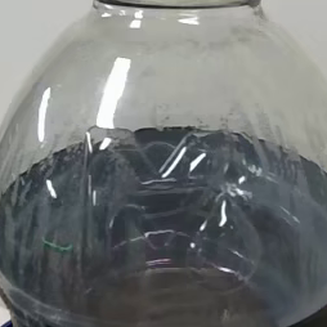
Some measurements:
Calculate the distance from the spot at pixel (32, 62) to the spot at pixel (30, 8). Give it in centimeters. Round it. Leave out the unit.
6
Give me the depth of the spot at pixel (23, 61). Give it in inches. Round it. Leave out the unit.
23
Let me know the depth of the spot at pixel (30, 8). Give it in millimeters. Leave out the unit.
553
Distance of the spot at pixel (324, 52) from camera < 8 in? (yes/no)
No.
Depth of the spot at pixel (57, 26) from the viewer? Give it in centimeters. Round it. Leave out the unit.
53
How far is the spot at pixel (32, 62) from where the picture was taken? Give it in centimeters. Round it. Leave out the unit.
58
